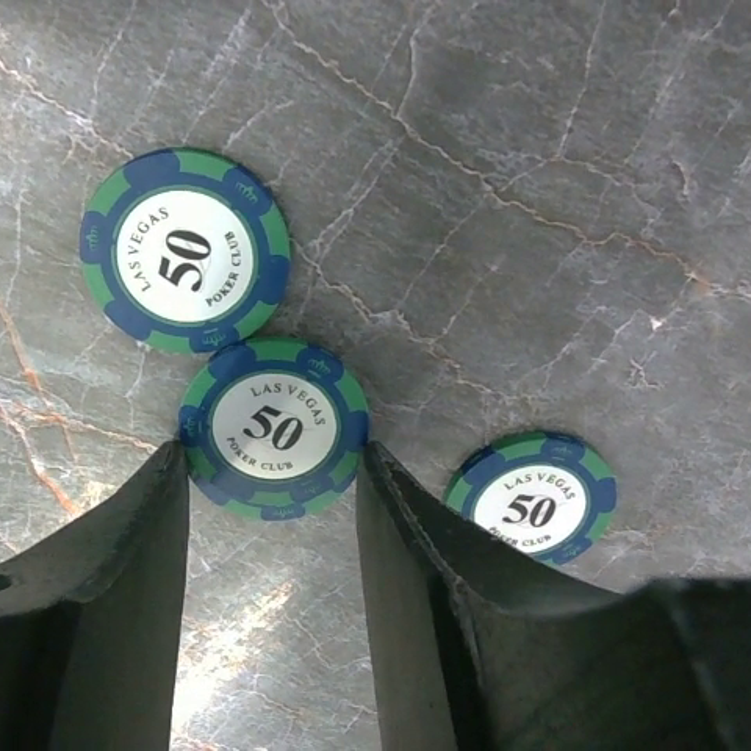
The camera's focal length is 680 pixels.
Question: For a two-finger grasp, how wide is the chip at (185, 233)?
Answer: The real width of the chip at (185, 233) is roughly 40 millimeters.

Question: How far back from the lens is the chip at (185, 233)?
Answer: From the lens, the chip at (185, 233) is about 126 millimeters away.

